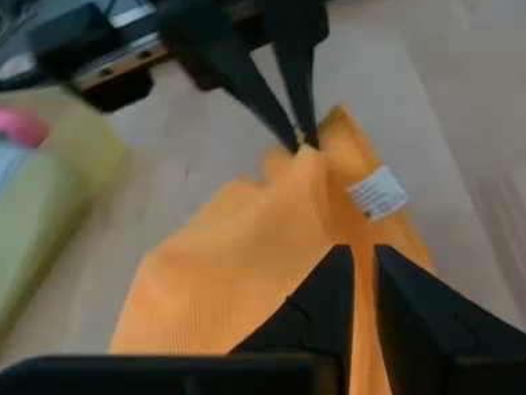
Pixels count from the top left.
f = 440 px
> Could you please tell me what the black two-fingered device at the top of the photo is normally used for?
Gripping and picking up objects
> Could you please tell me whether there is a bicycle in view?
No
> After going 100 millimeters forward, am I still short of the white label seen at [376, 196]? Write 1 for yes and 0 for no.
0
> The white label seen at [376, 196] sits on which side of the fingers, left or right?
Right
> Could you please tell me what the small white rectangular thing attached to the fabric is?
A label or tag
